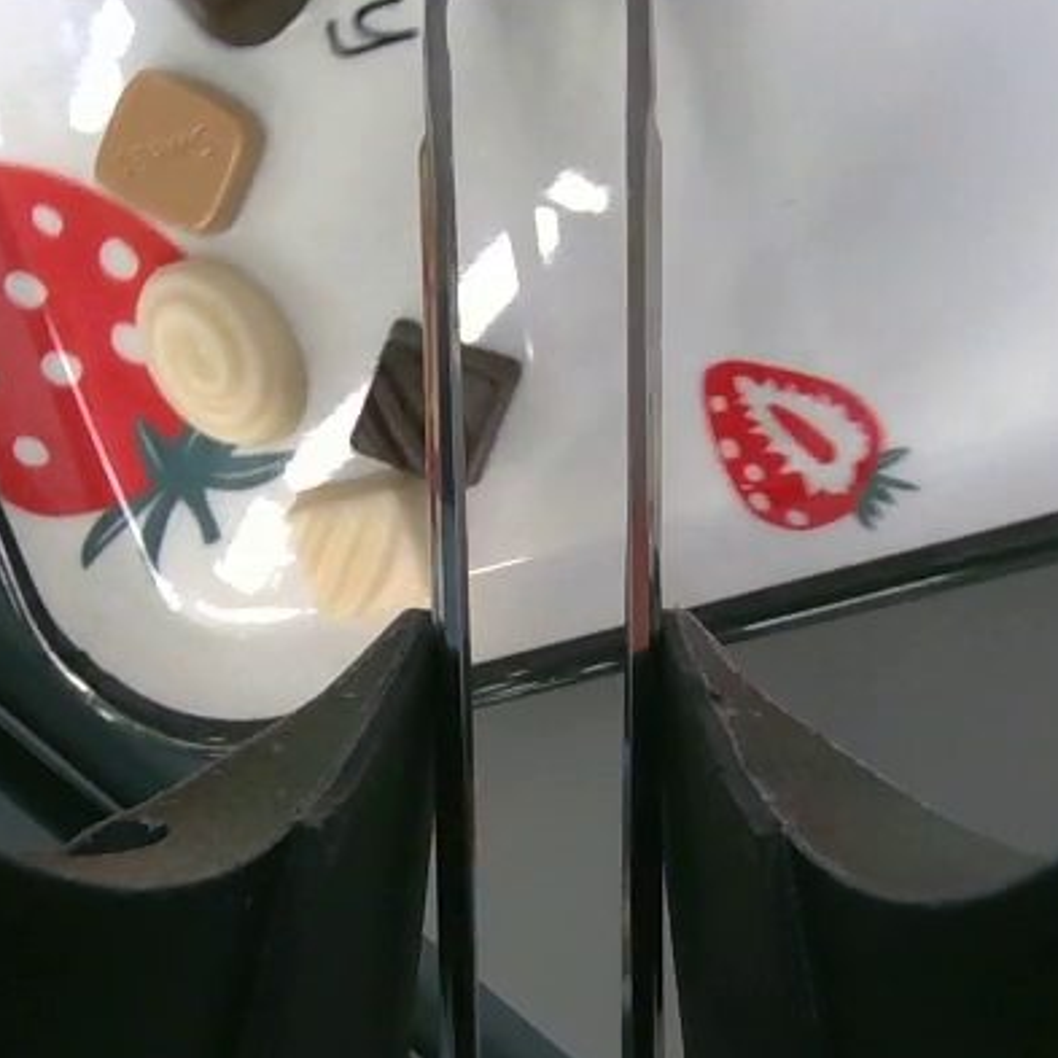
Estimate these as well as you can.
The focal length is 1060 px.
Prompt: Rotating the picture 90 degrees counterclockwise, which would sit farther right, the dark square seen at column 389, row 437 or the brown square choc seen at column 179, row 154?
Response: the dark square

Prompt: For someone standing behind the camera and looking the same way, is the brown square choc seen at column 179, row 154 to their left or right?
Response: left

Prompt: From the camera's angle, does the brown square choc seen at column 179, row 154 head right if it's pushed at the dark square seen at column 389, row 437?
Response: yes

